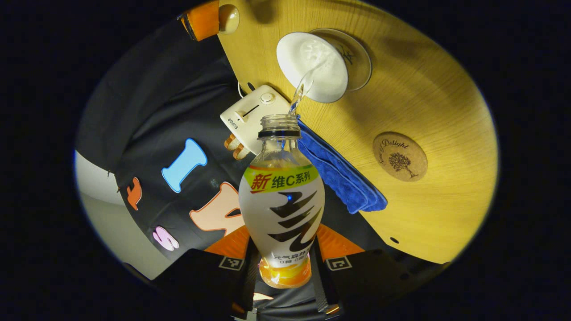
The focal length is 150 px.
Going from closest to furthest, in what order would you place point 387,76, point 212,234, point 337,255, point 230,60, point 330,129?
point 337,255, point 387,76, point 330,129, point 230,60, point 212,234

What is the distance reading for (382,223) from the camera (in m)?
0.436

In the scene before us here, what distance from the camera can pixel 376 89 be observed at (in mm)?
130

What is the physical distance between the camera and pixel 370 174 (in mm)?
300

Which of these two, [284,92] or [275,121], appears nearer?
[275,121]

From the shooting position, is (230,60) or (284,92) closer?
(284,92)

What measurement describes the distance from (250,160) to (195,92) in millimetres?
601

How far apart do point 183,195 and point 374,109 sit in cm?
84.8

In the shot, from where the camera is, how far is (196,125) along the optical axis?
2.049 ft

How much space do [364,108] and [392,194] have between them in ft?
0.808

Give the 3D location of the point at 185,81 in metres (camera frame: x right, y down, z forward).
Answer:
(-0.662, -0.611, 0.614)

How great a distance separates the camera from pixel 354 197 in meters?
0.396

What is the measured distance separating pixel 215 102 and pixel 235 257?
81.1 cm

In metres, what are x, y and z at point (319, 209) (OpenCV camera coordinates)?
(0.021, 0.034, 0.086)

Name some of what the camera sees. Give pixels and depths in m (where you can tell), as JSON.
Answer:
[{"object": "white-labelled water bottle", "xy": [281, 201]}, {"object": "white teacup", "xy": [311, 63]}, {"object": "round wooden coaster", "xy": [400, 156], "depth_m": 0.175}]

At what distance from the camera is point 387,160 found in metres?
0.213

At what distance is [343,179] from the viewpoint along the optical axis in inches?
15.51

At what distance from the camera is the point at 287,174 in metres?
0.080
